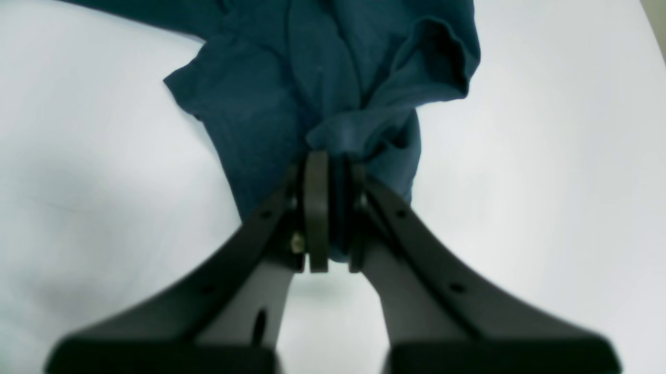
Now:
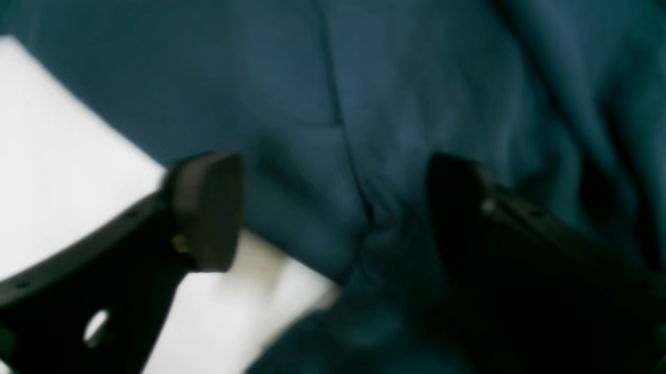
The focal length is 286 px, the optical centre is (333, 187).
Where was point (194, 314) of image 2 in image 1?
[105, 83]
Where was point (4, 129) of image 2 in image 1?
out of view
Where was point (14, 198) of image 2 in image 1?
out of view
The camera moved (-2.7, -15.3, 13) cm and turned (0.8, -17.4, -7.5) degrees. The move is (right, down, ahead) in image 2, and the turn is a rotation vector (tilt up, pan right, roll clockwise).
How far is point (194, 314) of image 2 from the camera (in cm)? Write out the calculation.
Same point in image 1: (105, 83)
Lens distortion: small
Without the rotation = (105, 83) rotated by (-0.8, 17.4, 7.5) degrees = (235, 84)
Parallax in y = 84 − 314 = -230 px
Pixels from centre = 84 − 187 = -103 px
Depth = (focal length × move down − pixels from centre × move ahead) ÷ parallax = (286 × (-15.3) − (-103) × 13) ÷ (-230) = (-4375.8 − (-1339)) ÷ (-230) = -3036.8 ÷ (-230) = 13.2 cm
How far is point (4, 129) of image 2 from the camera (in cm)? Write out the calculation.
Same point in image 1: out of view, so can't triangulate
Estimated depth ≈ 16.8 cm
